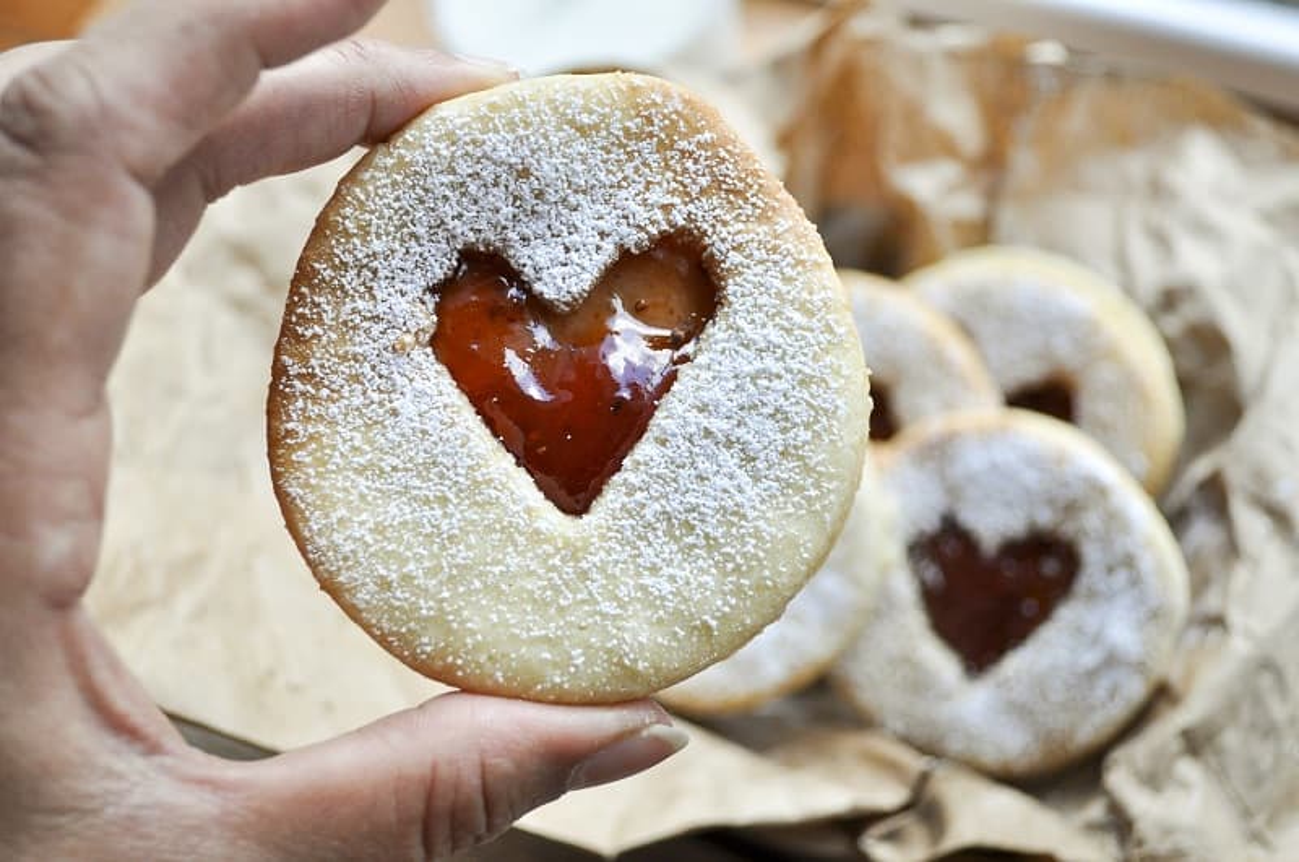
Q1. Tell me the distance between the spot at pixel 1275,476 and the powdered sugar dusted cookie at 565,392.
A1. 131 millimeters

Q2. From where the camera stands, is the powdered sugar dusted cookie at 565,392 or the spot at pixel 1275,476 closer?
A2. the powdered sugar dusted cookie at 565,392

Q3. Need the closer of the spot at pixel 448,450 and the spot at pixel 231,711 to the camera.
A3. the spot at pixel 448,450

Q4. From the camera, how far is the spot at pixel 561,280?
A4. 217 millimeters

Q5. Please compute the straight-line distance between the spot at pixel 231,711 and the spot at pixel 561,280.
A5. 97 millimeters

